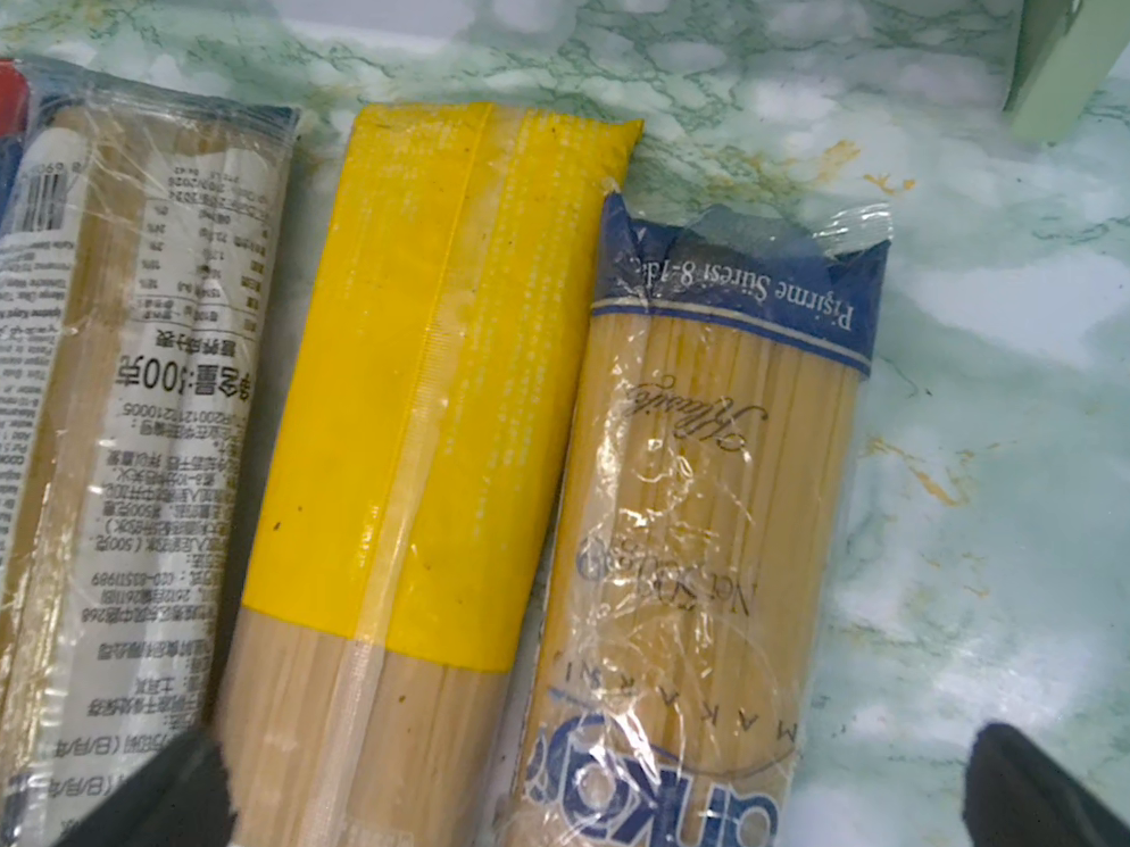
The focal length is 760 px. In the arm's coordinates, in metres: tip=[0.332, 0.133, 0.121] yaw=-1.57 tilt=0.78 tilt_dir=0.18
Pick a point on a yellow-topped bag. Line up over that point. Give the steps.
Yellow-topped bag: pixel (415, 466)
Where the gripper would land: (647, 684)
Error right in the image ~ -0.057 m
Error up in the image ~ 0.046 m
Image right, in the arm's axes = (cos(yaw), sin(yaw)) = (cos(-1.57), sin(-1.57)) = (0.001, -1.000)
Image up, in the arm's axes = (-sin(yaw), cos(yaw)) = (1.000, 0.001)
Move = error right * image right + error up * image up = -0.057 * (0.001, -1.000) + 0.046 * (1.000, 0.001) = (0.046, 0.057) m
Target = tip + move = (0.332, 0.133) + (0.046, 0.057) = (0.378, 0.190) m
Distance to move = sqrt(0.046**2 + 0.057**2) = 0.073 m
Lined up already (within 0.02 m)? 0.073 >= 0.02, so no
